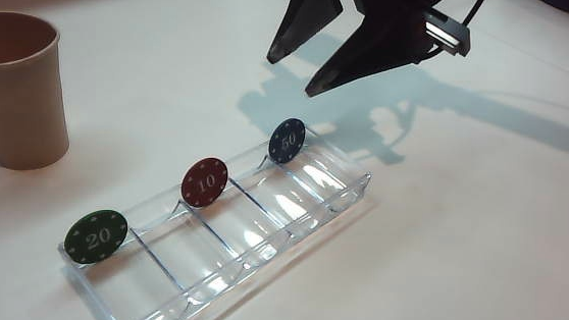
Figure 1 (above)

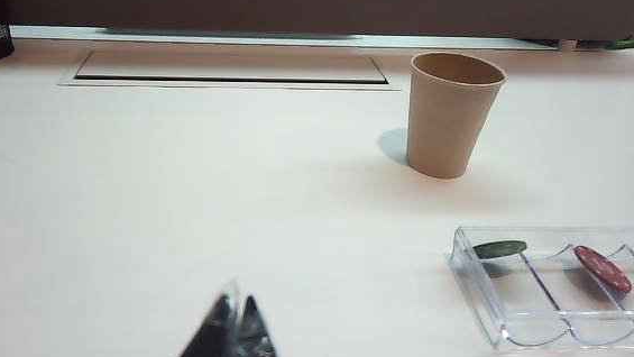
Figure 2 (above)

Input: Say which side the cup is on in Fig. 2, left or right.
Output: right
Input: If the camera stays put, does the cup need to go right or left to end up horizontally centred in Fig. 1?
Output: right
